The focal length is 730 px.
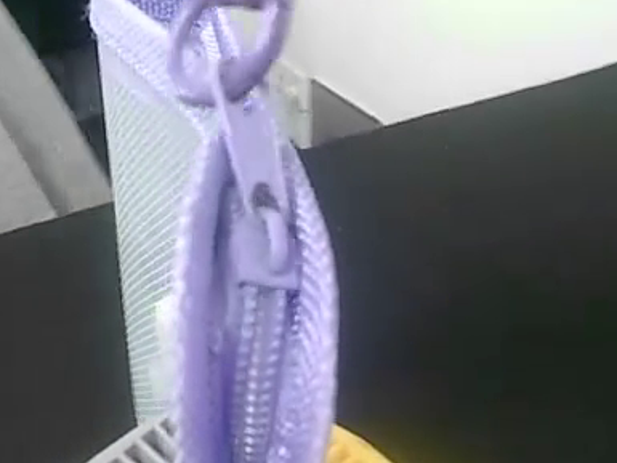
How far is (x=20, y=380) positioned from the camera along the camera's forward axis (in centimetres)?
35.2

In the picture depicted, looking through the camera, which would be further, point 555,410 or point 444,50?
point 444,50

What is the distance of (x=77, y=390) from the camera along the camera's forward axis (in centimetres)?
34.5

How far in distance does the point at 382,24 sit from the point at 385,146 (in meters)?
0.791

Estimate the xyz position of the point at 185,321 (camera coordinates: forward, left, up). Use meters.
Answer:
(0.088, 0.015, -0.011)

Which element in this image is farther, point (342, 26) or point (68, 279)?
point (342, 26)

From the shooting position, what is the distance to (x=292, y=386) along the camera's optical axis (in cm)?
9.4

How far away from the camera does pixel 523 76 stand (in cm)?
97.4

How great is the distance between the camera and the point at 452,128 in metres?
0.533

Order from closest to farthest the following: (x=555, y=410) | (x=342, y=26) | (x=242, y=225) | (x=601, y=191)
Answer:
(x=242, y=225) → (x=555, y=410) → (x=601, y=191) → (x=342, y=26)

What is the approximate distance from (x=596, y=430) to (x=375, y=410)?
0.312ft

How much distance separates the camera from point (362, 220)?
448mm

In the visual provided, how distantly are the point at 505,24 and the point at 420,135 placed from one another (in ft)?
1.715

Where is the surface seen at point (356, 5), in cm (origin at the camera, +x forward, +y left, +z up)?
(132.0, -8.5, 39.8)

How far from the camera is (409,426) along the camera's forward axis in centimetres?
31.8

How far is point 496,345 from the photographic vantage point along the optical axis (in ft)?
1.168

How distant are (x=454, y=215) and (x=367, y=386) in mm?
149
